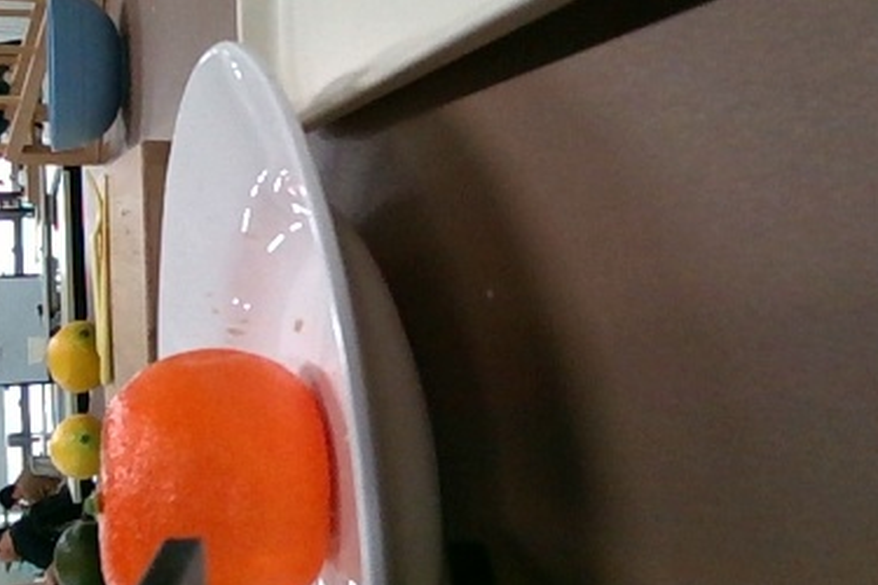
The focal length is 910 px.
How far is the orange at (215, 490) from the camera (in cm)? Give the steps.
Physical size ~ 5.3 cm
Edges: (101, 490), (331, 490)
Size in the image = 331 - 101 = 230 px
Distance = focal length * physical size / size in the image = 910 * 5.3 / 230 = 21.0 cm
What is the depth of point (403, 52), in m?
0.184
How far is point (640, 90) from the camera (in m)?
0.127
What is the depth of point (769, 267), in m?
0.106
